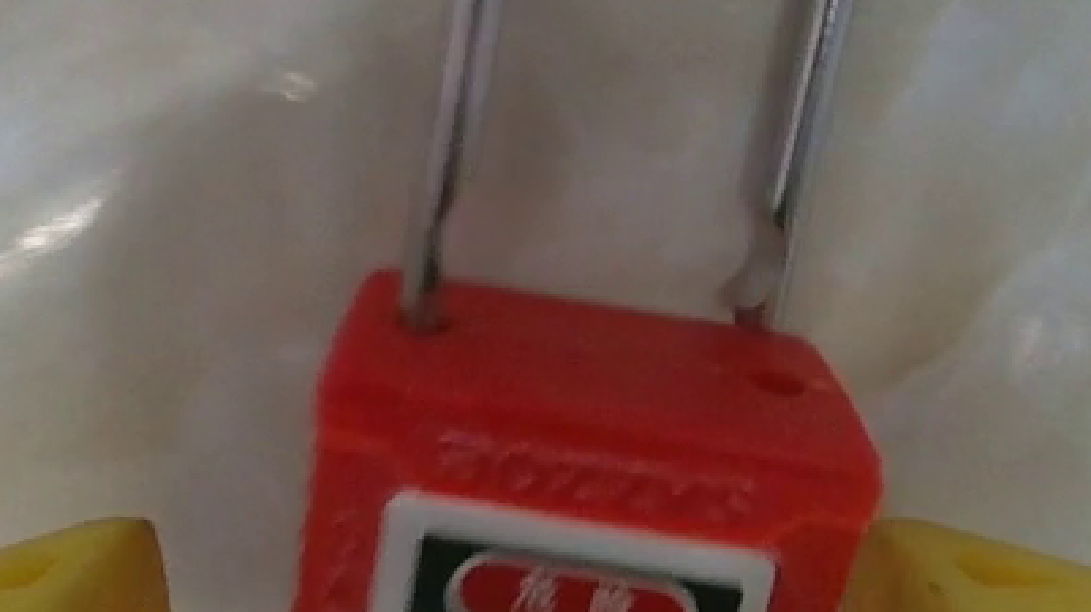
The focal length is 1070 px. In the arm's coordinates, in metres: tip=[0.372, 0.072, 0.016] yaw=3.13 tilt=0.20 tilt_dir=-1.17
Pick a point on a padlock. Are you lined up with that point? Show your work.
Padlock: pixel (586, 523)
Where the gripper would land: (505, 573)
Gap right in the image ≈ 0.007 m
Gap up in the image ≈ 0.016 m
Image right, in the arm's axes = (cos(yaw), sin(yaw)) = (cos(3.13), sin(3.13)) = (-1.000, 0.012)
Image up, in the arm's axes = (-sin(yaw), cos(yaw)) = (-0.012, -1.000)
Move = gap right · image right + gap up · image up = 0.007 · (-1.000, 0.012) + 0.016 · (-0.012, -1.000) = (-0.007, -0.016) m
Target = tip + move = (0.372, 0.072) + (-0.007, -0.016) = (0.365, 0.056) m
Distance to move = √((-0.007)² + (-0.016)²) = 0.017 m
Lined up (within 0.02 m)? 0.017 < 0.02, so yes
